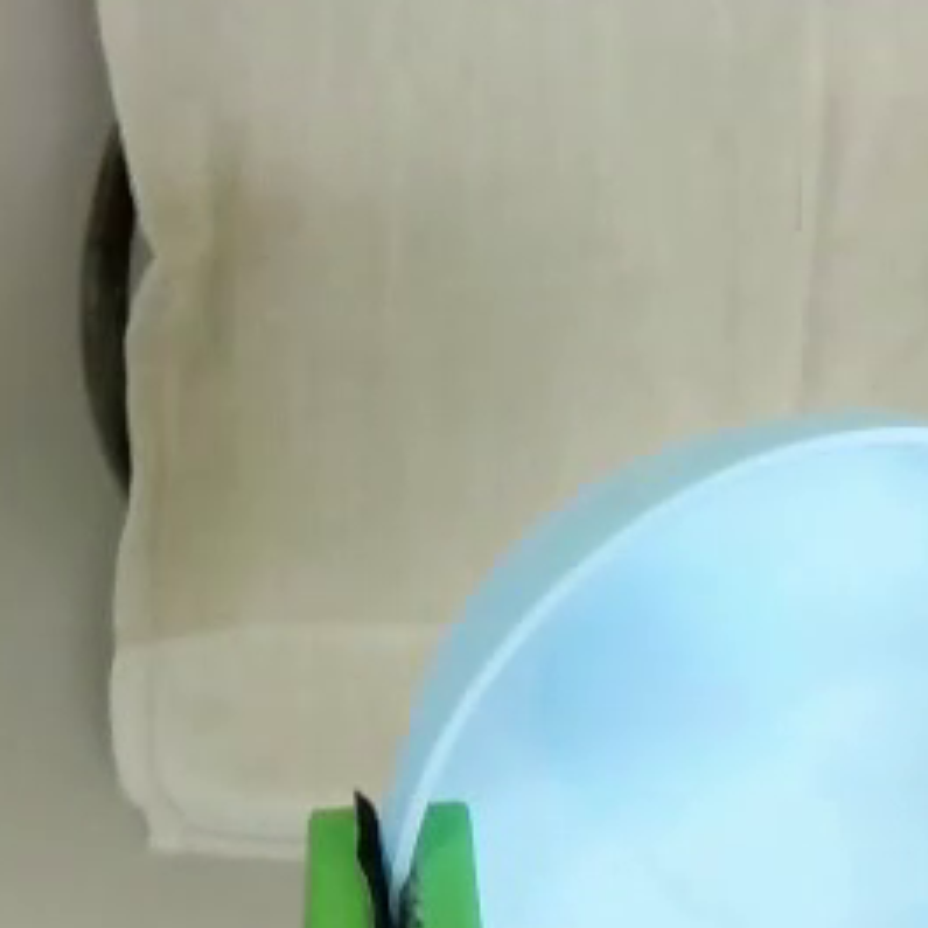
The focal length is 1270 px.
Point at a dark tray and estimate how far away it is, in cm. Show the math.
Position in the image: (103, 309)
Opposite edges: (105, 460), (110, 131)
Size in pixels = sqrt((110 - 105)**2 + (460 - 131)**2) = 329 px
True size ~ 8.3 cm
Depth = focal length * true size / size in pixels = 1270 * 8.3 / 329 = 32.0 cm
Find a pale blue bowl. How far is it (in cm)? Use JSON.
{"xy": [810, 733], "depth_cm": 16.1}
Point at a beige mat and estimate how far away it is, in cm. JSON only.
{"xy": [705, 155], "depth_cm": 33.7}
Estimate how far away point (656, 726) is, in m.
0.160
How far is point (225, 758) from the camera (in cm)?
35.7
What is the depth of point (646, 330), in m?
0.347
